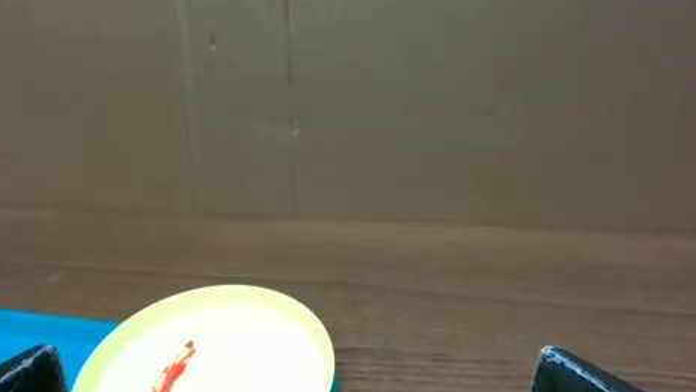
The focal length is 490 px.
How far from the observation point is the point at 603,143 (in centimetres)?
58.1

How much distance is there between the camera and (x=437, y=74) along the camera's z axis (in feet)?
1.889

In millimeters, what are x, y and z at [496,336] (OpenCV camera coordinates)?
(129, 124, 448)

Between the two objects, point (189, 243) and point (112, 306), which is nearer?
point (112, 306)

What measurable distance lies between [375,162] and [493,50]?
18.4 centimetres

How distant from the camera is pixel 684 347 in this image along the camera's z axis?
0.433m

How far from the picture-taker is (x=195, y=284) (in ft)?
1.727

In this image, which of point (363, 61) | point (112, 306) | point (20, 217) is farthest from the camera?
point (20, 217)

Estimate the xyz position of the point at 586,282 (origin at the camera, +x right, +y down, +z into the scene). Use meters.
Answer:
(0.241, 0.088, 0.526)

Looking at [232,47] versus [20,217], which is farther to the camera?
[20,217]

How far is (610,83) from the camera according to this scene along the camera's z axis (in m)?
0.558

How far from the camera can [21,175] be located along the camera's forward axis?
701 millimetres

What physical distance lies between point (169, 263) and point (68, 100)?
289 mm

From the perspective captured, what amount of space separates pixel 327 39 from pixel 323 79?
46mm

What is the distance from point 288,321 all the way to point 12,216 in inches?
22.12

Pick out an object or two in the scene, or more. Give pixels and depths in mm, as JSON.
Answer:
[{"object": "yellow-green plate", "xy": [211, 377], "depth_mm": 371}]

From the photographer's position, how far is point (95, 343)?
42.0 centimetres

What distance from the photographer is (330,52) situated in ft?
1.906
